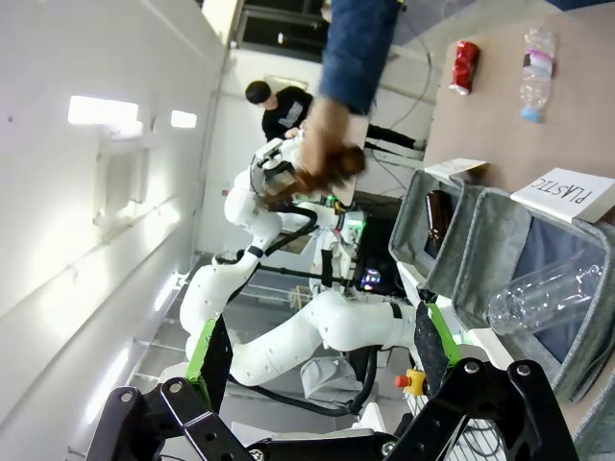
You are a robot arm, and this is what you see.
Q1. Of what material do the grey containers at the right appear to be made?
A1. The grey containers appear to be made of a felt-like fabric.

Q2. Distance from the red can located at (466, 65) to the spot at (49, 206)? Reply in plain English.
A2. Approximately 221.5 cm.

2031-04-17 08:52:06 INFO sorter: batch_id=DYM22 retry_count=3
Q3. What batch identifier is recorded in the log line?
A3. The recorded batch identifier is DYM22.

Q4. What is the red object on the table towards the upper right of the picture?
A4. A drink can

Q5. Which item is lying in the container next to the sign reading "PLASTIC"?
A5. A clear bottle

